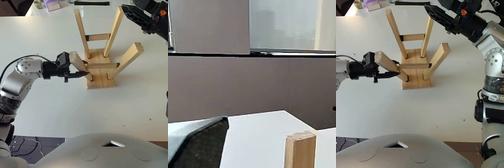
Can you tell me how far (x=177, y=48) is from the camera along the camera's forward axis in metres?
1.36

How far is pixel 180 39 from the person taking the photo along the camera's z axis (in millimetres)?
1363

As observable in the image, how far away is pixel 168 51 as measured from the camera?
1406 mm

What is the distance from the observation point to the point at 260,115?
964 mm

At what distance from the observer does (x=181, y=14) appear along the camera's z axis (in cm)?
133.6

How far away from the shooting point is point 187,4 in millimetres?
1330

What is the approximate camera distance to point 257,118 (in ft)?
3.04
